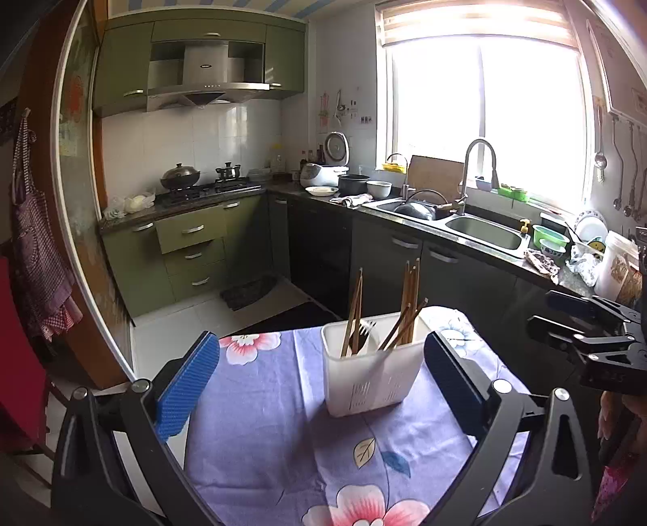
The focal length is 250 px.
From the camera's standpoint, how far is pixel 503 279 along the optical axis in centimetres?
70.2

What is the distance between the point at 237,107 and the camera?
6.195ft

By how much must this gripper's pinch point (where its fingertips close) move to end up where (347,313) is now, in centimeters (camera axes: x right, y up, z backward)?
(16.3, -26.9, -140.5)

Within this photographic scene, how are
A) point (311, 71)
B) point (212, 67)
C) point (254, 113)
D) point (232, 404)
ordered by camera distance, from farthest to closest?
point (254, 113) → point (311, 71) → point (212, 67) → point (232, 404)

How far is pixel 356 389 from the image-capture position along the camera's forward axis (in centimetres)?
31.1

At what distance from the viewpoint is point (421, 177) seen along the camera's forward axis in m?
1.382

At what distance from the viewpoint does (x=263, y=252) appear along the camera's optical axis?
2017mm

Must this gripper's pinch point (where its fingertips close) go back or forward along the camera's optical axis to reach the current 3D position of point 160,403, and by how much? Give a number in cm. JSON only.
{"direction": "back", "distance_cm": 7.0}

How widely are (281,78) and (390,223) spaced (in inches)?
65.12

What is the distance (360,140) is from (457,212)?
3.096 feet

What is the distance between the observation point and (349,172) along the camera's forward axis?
168.9cm

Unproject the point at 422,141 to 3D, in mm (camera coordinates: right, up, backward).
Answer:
(689, 849, -1453)

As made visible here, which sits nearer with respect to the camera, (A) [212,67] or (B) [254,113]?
(A) [212,67]

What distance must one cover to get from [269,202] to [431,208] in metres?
1.194

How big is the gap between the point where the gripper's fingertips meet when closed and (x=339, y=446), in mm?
291

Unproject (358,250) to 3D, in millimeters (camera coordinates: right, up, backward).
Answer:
(190, 76, -1262)

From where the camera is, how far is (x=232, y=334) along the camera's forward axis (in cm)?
153.3

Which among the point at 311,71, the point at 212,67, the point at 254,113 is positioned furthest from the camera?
the point at 254,113

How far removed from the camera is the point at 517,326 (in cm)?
68.5

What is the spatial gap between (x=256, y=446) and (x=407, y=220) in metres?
0.996

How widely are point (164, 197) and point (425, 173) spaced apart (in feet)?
6.410

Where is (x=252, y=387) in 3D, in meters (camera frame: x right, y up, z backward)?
(-0.124, -0.220, -0.401)

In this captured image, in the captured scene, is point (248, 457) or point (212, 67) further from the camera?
point (212, 67)

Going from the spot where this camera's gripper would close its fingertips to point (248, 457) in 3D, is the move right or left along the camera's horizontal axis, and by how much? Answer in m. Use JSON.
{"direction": "left", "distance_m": 0.107}

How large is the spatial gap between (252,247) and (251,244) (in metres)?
0.034

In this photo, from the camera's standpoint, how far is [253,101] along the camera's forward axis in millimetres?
1949

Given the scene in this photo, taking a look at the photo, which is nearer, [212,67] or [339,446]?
[339,446]
